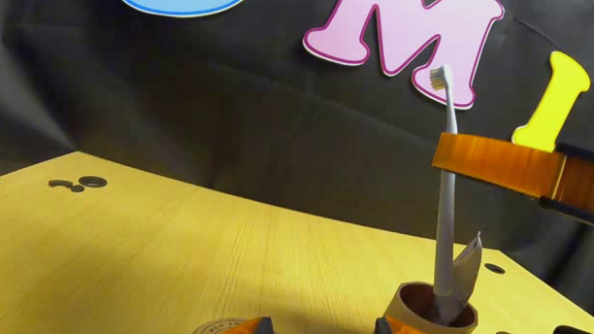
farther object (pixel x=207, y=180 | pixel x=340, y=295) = pixel x=207, y=180
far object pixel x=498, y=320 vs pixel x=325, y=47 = pixel x=325, y=47
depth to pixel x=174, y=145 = 57.2 cm
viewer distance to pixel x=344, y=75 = 52.9 cm
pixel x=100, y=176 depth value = 49.3 cm
